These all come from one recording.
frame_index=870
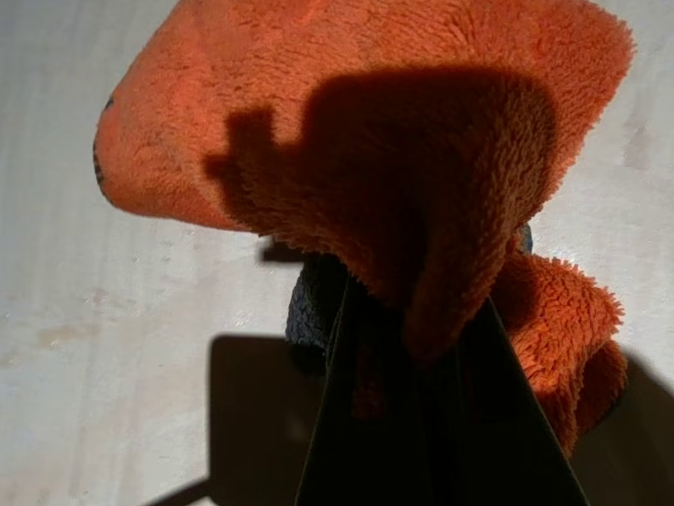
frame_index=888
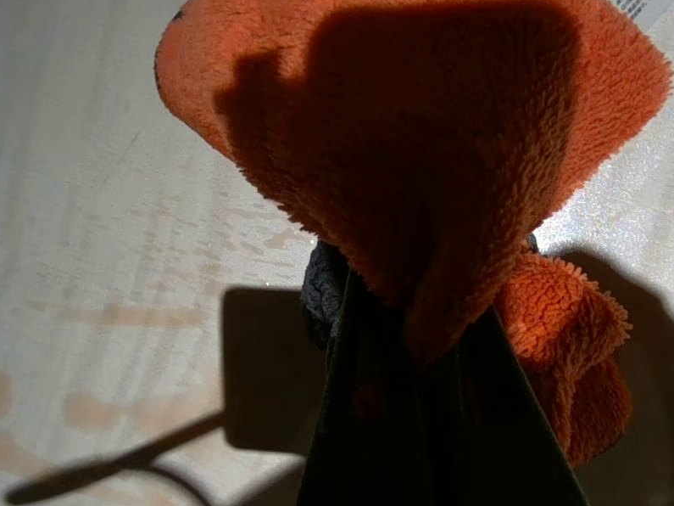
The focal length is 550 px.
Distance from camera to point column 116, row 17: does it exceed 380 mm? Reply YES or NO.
NO
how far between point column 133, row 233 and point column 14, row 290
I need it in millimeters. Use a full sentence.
The segment joining point column 133, row 233 and point column 14, row 290 has a length of 46 mm.
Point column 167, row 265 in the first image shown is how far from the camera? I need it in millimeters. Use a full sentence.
Point column 167, row 265 in the first image shown lies at roughly 161 mm from the camera.
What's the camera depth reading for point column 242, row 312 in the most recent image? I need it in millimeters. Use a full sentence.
Point column 242, row 312 in the most recent image has a depth from the camera of 174 mm.
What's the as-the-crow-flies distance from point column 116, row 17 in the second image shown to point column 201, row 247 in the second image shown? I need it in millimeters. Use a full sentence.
Measured point to point, point column 116, row 17 in the second image shown and point column 201, row 247 in the second image shown are 72 mm apart.
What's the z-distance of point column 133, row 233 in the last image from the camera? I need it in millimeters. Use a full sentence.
Seen from the camera, point column 133, row 233 in the last image lies at a depth of 176 mm.
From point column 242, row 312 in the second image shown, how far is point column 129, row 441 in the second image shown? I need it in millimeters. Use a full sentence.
Point column 129, row 441 in the second image shown lies at a distance from point column 242, row 312 in the second image shown of about 61 mm.
